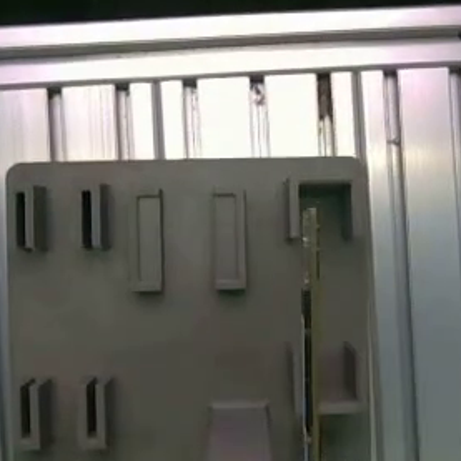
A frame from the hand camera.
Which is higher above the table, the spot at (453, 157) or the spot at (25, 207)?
the spot at (25, 207)
